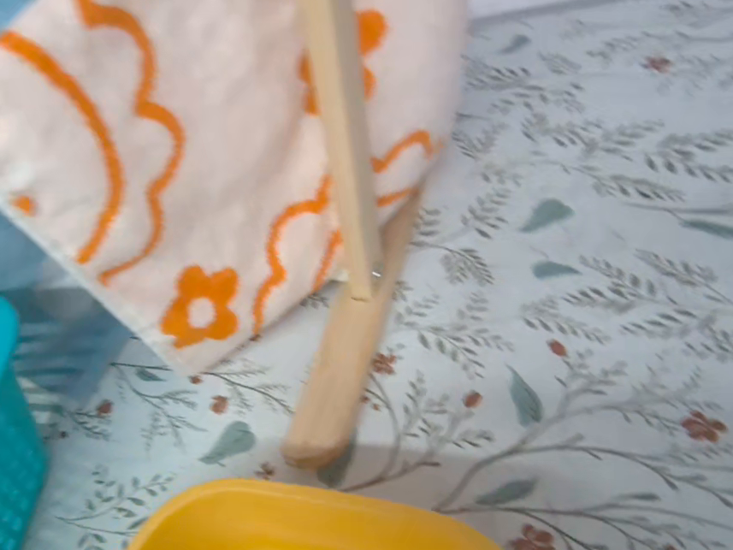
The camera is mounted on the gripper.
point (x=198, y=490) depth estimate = 0.228 metres
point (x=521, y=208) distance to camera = 0.396 metres
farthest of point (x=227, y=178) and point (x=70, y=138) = point (x=227, y=178)
